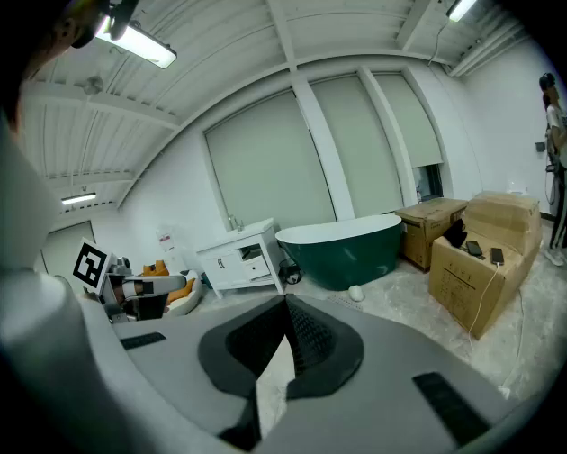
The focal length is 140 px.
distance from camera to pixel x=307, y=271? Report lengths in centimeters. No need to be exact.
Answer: Roughly 122 cm from the viewpoint.
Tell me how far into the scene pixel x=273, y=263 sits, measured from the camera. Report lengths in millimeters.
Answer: The camera is 1432 mm from pixel x=273, y=263.
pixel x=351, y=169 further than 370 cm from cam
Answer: no
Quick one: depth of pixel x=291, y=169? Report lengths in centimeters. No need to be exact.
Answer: I'd say 171 cm.
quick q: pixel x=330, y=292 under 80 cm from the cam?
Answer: no
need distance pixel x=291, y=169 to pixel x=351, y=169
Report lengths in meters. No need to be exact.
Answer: Just about 0.78 m.
